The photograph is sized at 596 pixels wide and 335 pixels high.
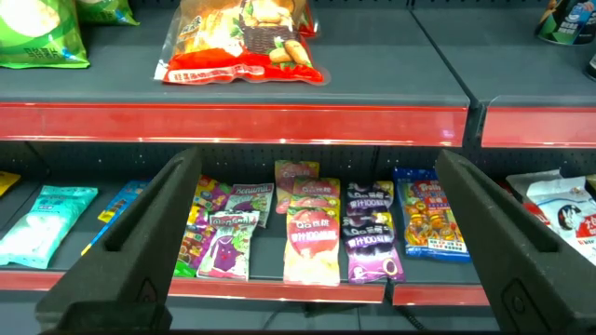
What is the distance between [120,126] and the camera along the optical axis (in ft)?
1.04

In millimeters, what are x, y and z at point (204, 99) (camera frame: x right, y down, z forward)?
(-92, -74, 304)

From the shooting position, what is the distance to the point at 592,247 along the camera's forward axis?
61.6 centimetres

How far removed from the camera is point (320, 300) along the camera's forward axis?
2.002 feet

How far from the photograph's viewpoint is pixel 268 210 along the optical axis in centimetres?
69.0

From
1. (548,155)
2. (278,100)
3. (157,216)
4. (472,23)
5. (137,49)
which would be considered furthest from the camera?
(548,155)

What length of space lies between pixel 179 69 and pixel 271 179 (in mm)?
484

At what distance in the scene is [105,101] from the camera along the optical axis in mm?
312

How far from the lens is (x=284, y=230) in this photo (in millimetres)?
670

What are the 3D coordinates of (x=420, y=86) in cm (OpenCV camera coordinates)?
(13.2, -9.2, 32.2)

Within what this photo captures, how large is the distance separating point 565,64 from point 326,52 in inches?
11.17

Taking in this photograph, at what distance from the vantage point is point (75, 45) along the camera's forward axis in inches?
14.69

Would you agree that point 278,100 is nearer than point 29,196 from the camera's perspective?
Yes

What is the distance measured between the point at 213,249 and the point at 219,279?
61 mm

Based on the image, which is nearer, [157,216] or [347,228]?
[157,216]

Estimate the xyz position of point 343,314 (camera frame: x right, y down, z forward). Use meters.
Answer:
(0.141, 0.424, 0.911)

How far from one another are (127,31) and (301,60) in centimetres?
30.5

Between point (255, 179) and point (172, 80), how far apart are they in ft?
1.58

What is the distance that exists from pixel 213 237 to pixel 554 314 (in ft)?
2.04

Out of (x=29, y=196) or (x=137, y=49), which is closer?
(x=137, y=49)

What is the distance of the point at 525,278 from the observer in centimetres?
7.7

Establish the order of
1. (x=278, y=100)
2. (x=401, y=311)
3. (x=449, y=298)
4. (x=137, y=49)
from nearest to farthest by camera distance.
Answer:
1. (x=278, y=100)
2. (x=137, y=49)
3. (x=449, y=298)
4. (x=401, y=311)

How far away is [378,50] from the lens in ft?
1.28
